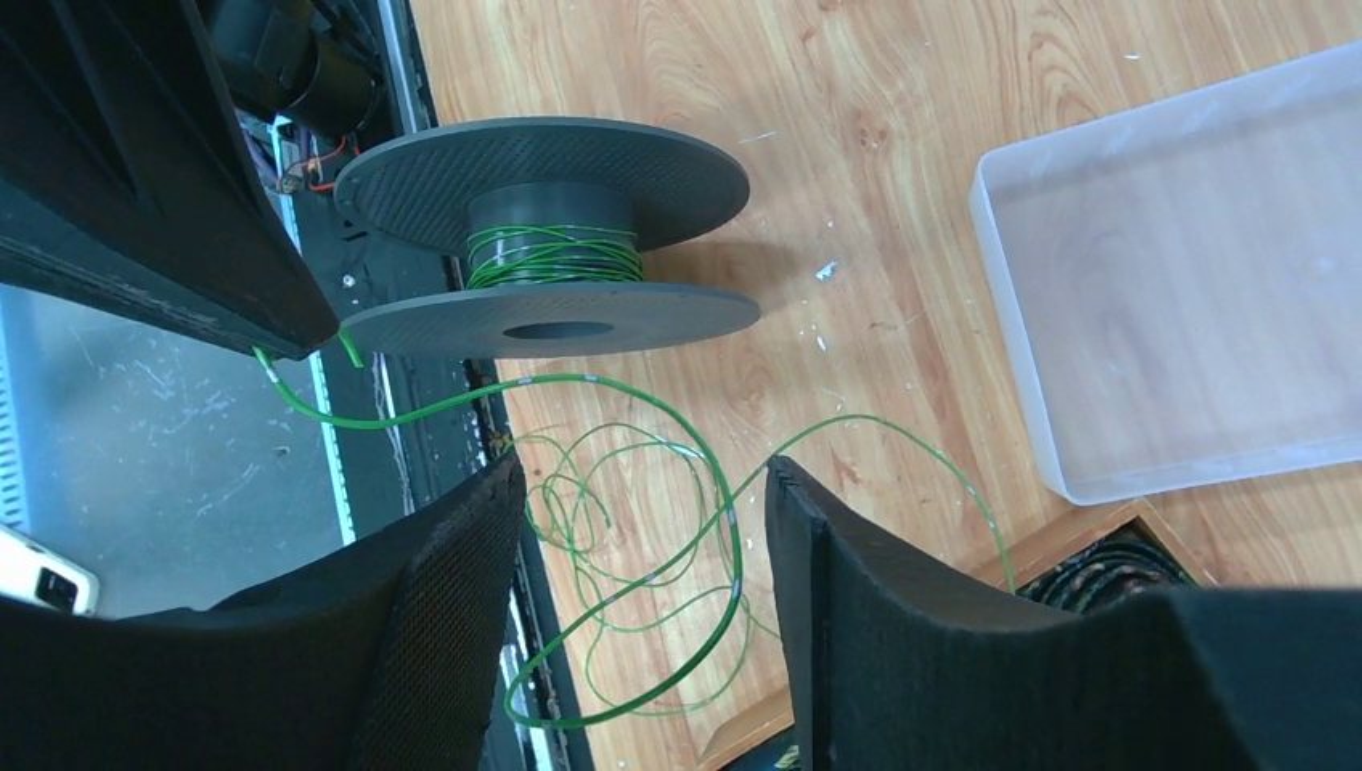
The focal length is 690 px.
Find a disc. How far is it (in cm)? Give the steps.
Location: (408, 185)
Endpoints: (334, 190), (745, 179)
Size in the image = √((745 - 334)² + (190 - 179)²) = 411 px
Real size ≈ 17.9 cm
Depth = focal length · real size / size in the image = 690 · 17.9 / 411 = 30.1 cm
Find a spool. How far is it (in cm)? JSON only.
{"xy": [588, 191], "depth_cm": 30.7}
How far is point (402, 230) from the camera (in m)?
0.352
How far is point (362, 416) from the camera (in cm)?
49.8
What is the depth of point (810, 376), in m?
0.406
